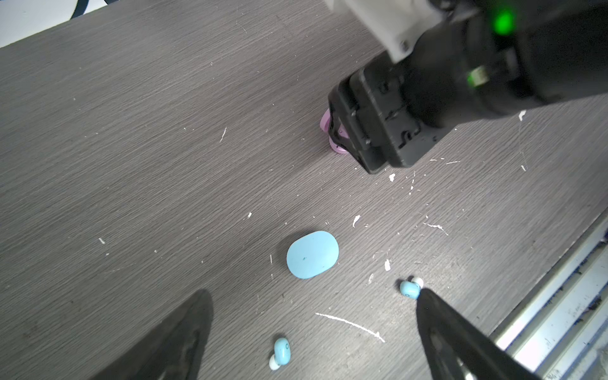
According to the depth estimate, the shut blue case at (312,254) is 22.8 cm from the camera.
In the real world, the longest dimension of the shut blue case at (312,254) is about 5.8 cm.
